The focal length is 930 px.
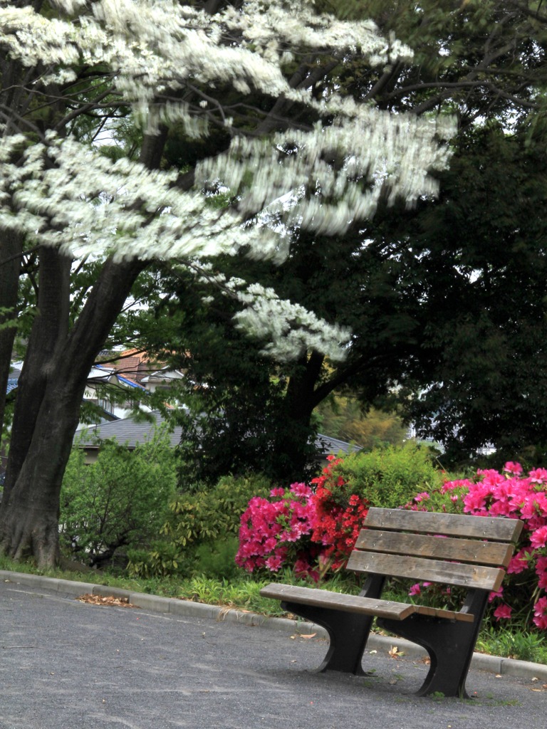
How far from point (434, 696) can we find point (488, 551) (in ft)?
2.79

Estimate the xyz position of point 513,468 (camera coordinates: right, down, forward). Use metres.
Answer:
(2.04, 0.89, 7.94)

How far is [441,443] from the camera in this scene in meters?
17.7

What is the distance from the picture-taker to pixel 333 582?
30.0 feet

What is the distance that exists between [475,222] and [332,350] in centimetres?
581

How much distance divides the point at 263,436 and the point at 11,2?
8.77 metres

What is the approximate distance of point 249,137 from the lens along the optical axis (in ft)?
35.4

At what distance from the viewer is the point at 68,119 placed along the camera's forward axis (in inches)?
453

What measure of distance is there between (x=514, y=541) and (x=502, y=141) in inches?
476

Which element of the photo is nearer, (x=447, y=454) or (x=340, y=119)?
(x=340, y=119)

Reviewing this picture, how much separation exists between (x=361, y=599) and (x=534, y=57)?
42.2 feet

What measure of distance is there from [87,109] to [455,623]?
806 cm

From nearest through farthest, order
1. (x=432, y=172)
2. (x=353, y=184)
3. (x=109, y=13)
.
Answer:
(x=109, y=13) < (x=353, y=184) < (x=432, y=172)

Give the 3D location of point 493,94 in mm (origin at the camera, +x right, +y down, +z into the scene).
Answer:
(3607, -4437, 15305)

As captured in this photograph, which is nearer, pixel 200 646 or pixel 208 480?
pixel 200 646

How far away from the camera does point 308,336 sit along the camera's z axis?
35.8ft

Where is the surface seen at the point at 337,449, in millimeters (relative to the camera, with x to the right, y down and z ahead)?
(3092, 4128, 45219)

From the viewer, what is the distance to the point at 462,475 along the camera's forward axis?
9531 millimetres

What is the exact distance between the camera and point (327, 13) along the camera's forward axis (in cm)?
1202

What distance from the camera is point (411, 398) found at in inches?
711

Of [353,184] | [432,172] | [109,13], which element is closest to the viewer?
[109,13]

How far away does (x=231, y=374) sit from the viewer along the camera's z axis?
16703 mm

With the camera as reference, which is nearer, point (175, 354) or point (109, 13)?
point (109, 13)
